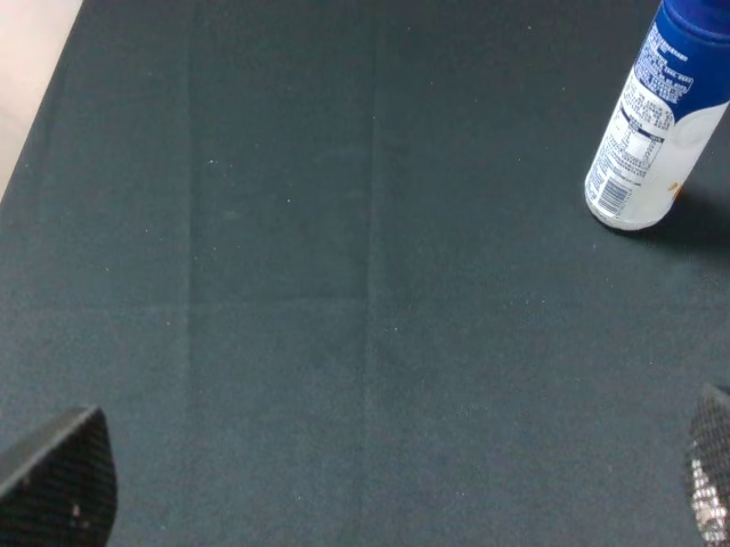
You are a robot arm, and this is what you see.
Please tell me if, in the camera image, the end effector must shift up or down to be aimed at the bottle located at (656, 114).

Up, in the camera frame.

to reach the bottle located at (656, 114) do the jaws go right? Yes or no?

yes

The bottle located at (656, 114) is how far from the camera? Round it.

I'd estimate 34 cm.

